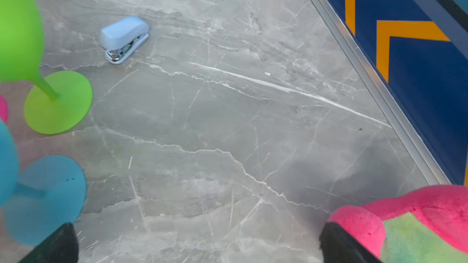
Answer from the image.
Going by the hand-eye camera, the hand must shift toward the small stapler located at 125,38 up.
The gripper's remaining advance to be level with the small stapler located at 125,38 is twenty-two centimetres.
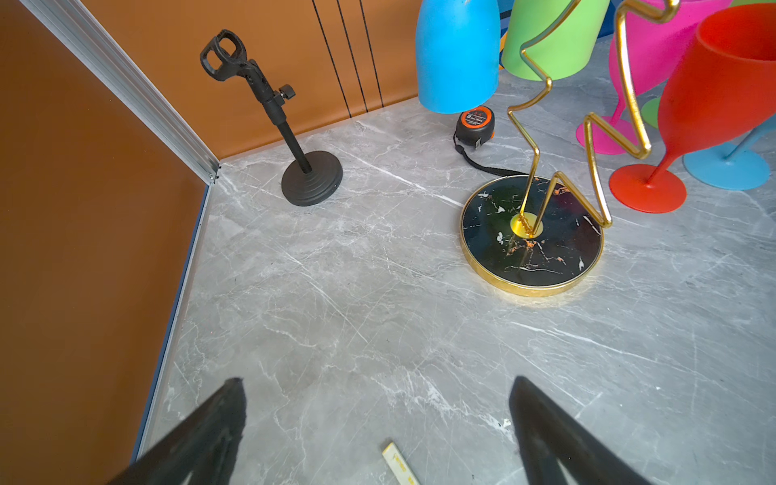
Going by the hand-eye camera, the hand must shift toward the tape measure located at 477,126 up.
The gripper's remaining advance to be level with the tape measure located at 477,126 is thirty-eight centimetres.
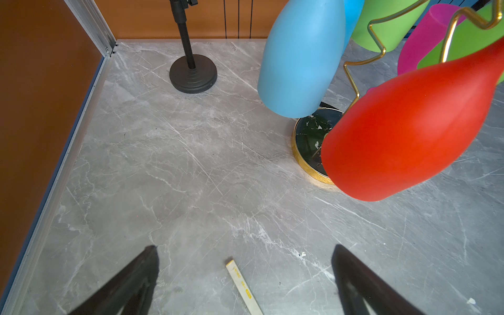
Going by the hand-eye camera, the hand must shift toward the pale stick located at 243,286 down.
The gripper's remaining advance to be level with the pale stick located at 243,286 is eight centimetres.
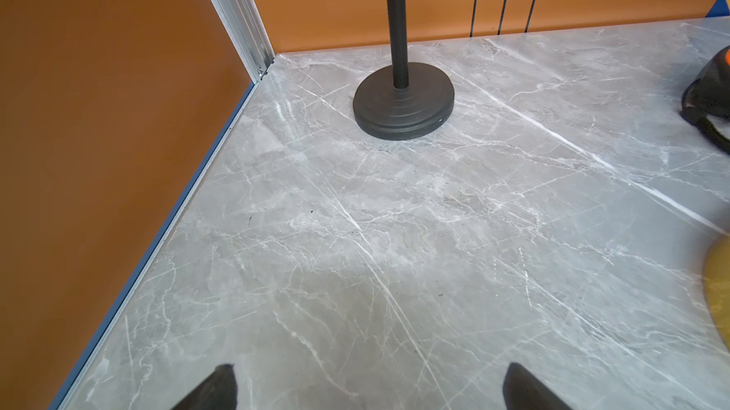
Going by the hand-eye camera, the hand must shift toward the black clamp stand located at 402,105 up.
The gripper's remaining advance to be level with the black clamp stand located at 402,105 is twenty-four centimetres.
